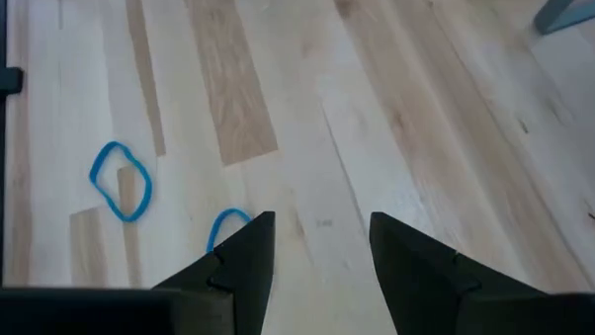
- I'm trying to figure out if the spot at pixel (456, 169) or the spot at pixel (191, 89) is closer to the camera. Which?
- the spot at pixel (456, 169)
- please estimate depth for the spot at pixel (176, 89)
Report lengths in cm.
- 28 cm
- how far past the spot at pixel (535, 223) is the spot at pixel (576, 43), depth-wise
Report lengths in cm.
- 4 cm
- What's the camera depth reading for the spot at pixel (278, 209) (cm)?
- 24 cm
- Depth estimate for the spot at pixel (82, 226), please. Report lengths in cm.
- 25 cm
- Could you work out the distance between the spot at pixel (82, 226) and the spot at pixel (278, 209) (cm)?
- 16 cm
